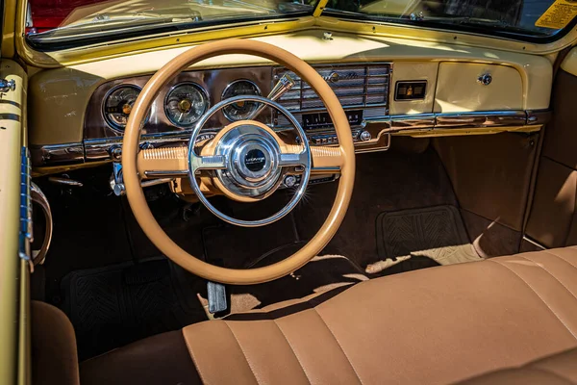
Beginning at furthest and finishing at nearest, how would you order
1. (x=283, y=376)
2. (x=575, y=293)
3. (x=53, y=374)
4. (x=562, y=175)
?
1. (x=562, y=175)
2. (x=575, y=293)
3. (x=283, y=376)
4. (x=53, y=374)

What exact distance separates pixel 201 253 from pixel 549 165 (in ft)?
5.26

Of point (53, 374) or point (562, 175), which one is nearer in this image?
point (53, 374)

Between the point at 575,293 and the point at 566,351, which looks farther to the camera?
the point at 575,293

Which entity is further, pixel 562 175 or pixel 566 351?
pixel 562 175

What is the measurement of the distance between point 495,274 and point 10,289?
1388 millimetres

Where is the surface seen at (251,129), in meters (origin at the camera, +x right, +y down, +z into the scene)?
(-0.10, -0.18, 1.65)

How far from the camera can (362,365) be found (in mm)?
1458

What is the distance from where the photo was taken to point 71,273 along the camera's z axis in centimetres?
244

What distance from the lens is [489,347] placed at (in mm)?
1530

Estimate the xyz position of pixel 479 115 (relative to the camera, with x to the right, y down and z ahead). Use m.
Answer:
(0.78, -0.32, 2.38)

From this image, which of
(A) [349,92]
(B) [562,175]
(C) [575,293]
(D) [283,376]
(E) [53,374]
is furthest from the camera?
(B) [562,175]

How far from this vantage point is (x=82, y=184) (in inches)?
85.1

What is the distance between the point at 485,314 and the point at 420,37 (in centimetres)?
116

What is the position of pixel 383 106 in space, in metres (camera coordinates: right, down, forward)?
(0.36, -0.33, 2.22)

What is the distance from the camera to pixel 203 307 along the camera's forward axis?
2.43 metres

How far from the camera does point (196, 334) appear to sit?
149cm

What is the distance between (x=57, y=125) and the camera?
174cm

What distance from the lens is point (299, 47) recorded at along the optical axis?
204 centimetres

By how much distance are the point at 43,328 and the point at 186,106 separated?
0.87m

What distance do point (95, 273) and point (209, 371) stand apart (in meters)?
1.25

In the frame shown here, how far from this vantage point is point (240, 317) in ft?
5.32

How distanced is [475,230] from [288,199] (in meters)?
0.98
